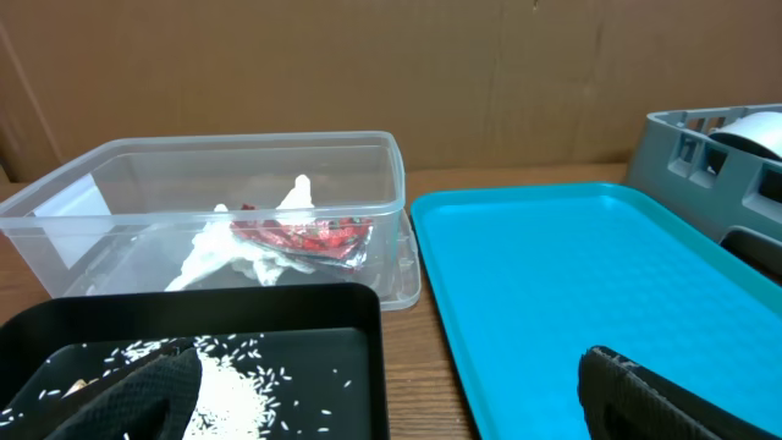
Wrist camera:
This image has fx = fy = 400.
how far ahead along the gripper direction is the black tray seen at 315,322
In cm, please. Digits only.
18.5
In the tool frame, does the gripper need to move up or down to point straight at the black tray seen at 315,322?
down
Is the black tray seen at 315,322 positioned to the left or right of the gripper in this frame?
left
